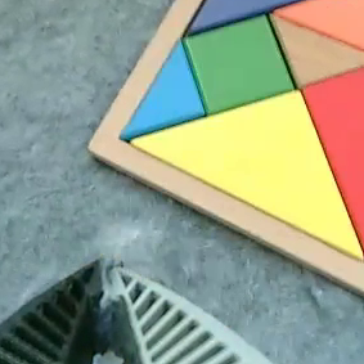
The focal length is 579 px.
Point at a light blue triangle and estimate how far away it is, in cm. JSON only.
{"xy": [169, 95], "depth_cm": 23.1}
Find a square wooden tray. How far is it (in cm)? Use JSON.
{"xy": [234, 211], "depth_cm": 21.9}
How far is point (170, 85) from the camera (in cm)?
23.2
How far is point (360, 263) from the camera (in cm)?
20.5
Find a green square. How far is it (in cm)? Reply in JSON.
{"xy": [237, 63], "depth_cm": 23.0}
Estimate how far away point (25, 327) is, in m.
0.11
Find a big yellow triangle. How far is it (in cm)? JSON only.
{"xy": [259, 161], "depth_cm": 21.8}
